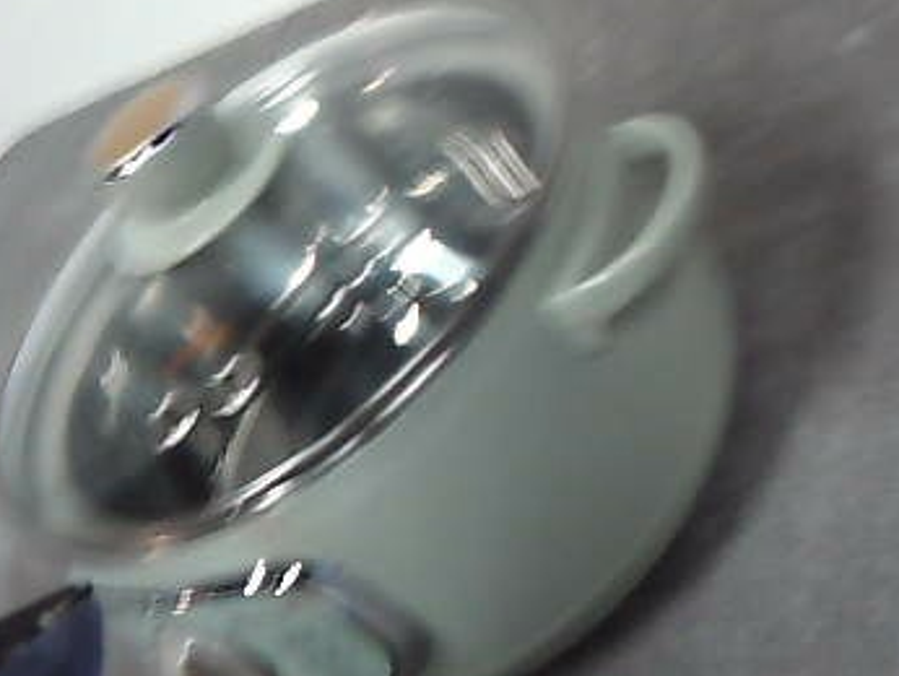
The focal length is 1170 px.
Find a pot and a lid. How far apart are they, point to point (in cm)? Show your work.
Pot: at (424, 451), depth ~ 31.0 cm
Lid: at (297, 248), depth ~ 48.7 cm
Gap in the image plane ~ 10.2 cm
Depth gap = 48.7 - 31.0 = 17.7 cm
Distance = sqrt(gap in the image plane**2 + depth gap**2) = sqrt(10.2**2 + 17.7**2) = 20.4 cm
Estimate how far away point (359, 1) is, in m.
0.845
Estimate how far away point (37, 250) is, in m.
0.897
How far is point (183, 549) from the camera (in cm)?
31.2
